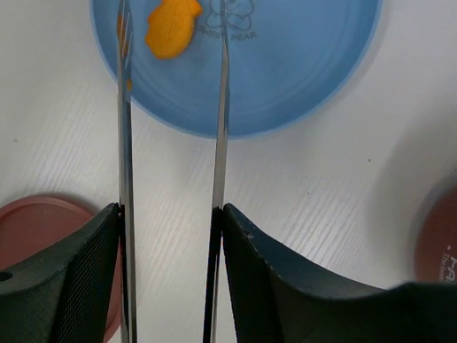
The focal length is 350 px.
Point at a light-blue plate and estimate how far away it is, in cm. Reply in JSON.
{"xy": [303, 2], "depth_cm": 25.3}
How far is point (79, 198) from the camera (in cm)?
29.2
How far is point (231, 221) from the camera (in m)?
0.124
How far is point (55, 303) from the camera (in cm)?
6.7
